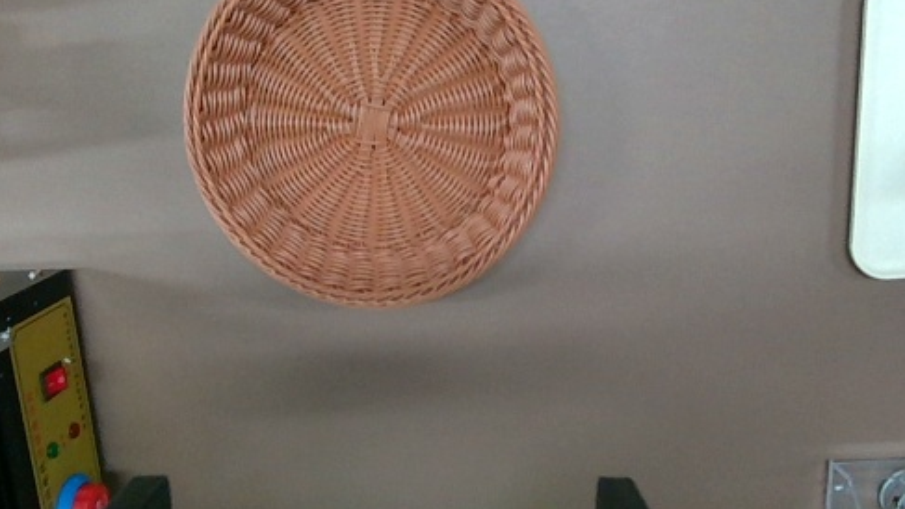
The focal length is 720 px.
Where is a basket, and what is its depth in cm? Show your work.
Location: (374, 114)
Opposite edges: (184, 116), (556, 116)
Apparent size = 556 - 184 = 372 px
Real size ~ 29.0 cm
Distance = focal length * real size / apparent size = 720 * 29.0 / 372 = 56.1 cm
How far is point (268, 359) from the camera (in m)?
0.666
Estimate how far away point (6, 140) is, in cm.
62.2
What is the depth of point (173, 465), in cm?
69.4
